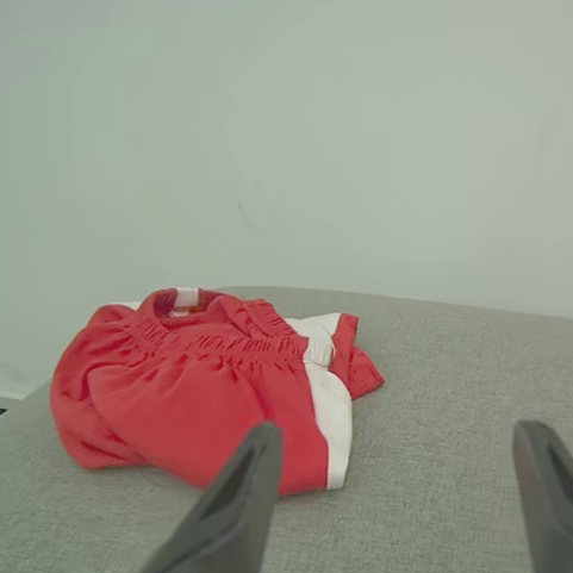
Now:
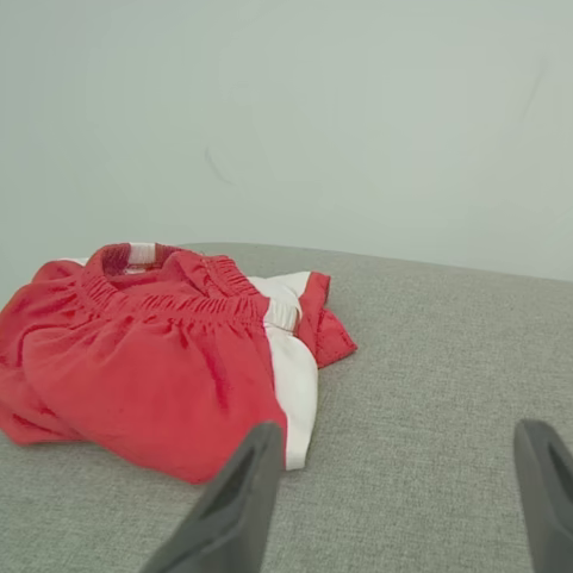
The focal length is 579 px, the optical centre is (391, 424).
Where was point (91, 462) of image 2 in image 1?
[150, 484]
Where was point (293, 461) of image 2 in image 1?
[334, 482]
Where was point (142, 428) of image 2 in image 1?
[199, 452]
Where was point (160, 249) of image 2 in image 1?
[203, 294]
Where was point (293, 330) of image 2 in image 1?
[328, 366]
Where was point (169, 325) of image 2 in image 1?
[221, 362]
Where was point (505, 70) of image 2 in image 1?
[514, 127]
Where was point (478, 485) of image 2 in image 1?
[498, 503]
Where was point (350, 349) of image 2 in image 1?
[379, 382]
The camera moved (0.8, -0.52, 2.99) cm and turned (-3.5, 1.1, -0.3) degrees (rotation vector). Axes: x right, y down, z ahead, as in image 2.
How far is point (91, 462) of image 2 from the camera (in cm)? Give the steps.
In image 1: (150, 484)
Lens distortion: small
Corrected for the turn = (150, 484) rotated by (3.5, -1.1, 0.3) degrees = (138, 447)
Shift in x = 138 − 91 = 47 px
Pixels from centre = 138 − 391 = -253 px
Depth = (focal length × move right − pixels from centre × move ahead) / shift = (579 × 0.8 − (-253) × 2.99) / 47 = (463.2 − (-756.47)) / 47 = 1219.67 / 47 = 26.0 cm
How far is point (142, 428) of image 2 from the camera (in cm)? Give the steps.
In image 1: (199, 452)
Lens distortion: small
Corrected for the turn = (199, 452) rotated by (3.5, -1.1, 0.3) degrees = (187, 416)
Shift in x = 187 − 142 = 45 px
Pixels from centre = 187 − 391 = -204 px
Depth = (focal length × move right − pixels from centre × move ahead) / shift = (579 × 0.8 − (-204) × 2.99) / 45 = (463.2 − (-609.96)) / 45 = 1073.16 / 45 = 23.8 cm
